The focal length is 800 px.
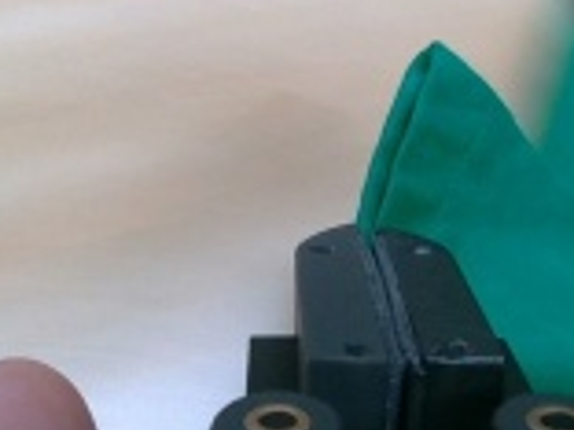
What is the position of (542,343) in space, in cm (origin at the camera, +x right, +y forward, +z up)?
(5.4, 16.7, -2.7)

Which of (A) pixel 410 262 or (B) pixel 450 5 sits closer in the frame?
(A) pixel 410 262

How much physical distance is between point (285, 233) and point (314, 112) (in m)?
0.035

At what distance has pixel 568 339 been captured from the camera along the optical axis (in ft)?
0.552

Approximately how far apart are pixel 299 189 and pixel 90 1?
7.3 cm

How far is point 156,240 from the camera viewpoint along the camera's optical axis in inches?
6.70

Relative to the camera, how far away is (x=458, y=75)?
0.636 feet

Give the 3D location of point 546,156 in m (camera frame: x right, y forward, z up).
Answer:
(0.064, 0.196, 0.014)

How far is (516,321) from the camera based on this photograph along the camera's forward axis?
170 mm

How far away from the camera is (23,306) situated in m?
0.158

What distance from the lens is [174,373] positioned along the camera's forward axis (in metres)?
0.156

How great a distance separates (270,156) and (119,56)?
44 mm

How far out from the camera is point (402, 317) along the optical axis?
0.092m

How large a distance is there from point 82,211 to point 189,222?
0.023m

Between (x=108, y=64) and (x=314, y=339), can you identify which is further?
(x=108, y=64)

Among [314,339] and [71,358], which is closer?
[314,339]

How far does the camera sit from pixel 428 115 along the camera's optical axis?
188 mm

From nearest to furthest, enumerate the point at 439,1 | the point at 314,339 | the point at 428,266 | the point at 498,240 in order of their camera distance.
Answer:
the point at 314,339 → the point at 428,266 → the point at 498,240 → the point at 439,1

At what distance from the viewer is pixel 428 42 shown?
0.211m

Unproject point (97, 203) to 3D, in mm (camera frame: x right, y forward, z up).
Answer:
(-41, 173, 2)

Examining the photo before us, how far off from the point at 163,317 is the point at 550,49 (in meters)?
0.128

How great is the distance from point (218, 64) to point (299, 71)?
20mm

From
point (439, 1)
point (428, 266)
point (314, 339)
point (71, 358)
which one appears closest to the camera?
point (314, 339)
